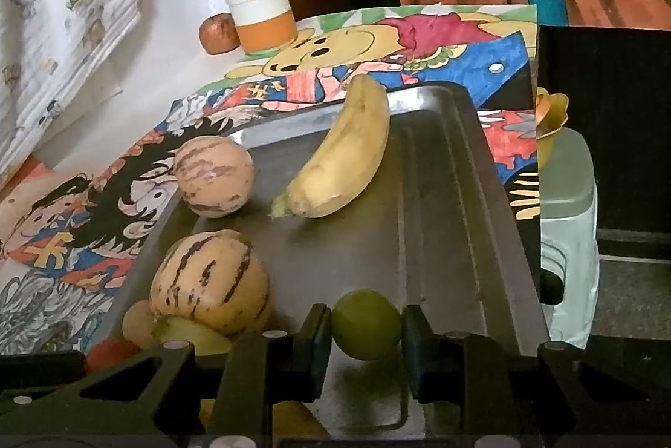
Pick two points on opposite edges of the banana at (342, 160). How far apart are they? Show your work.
Actual size ≈ 3.4 cm
Opposite edges: (319, 145), (371, 179)
Size in pixels = √((371 - 319)² + (179 - 145)²) = 62 px
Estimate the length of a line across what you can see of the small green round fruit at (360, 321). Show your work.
Actual size ≈ 2.3 cm
Opposite edges: (339, 299), (390, 351)
Size in pixels = √((390 - 339)² + (351 - 299)²) = 73 px
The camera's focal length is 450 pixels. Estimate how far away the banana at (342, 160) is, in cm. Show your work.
Distance from the camera = focal length × actual size / size in pixels = 450 × 3.4 / 62 = 24.7 cm
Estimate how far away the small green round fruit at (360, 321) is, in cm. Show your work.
Distance from the camera = focal length × actual size / size in pixels = 450 × 2.3 / 73 = 14.2 cm
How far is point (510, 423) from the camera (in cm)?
6.1
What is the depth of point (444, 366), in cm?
9.4
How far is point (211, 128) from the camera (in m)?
0.410
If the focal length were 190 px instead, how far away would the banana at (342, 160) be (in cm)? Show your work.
Distance from the camera = focal length × actual size / size in pixels = 190 × 3.4 / 62 = 10.4 cm
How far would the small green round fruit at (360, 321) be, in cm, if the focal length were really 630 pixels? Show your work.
Distance from the camera = focal length × actual size / size in pixels = 630 × 2.3 / 73 = 19.8 cm
